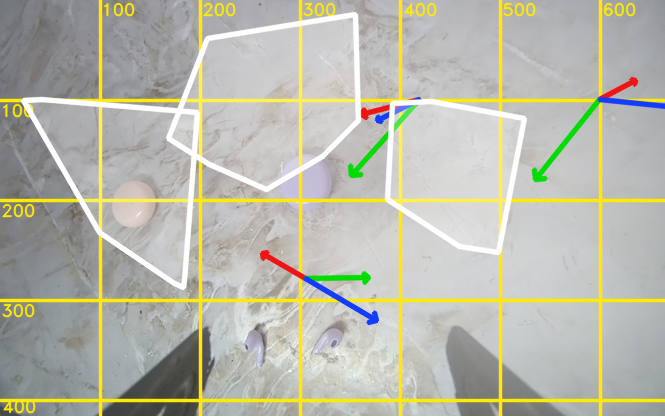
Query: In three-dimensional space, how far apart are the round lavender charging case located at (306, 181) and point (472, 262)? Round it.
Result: ~0.16 m
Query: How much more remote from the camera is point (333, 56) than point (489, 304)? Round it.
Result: ~0.04 m
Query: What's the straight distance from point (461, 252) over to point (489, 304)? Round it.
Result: ~0.04 m
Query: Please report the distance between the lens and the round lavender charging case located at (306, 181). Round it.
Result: ~0.22 m
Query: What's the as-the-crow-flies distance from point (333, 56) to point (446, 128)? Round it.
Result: ~0.13 m
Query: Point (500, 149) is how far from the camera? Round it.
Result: ~0.20 m
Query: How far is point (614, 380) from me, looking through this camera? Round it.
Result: ~0.18 m
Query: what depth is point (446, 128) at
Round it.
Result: ~0.21 m
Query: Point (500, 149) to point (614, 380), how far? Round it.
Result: ~0.17 m
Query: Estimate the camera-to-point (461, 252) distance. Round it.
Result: ~0.21 m
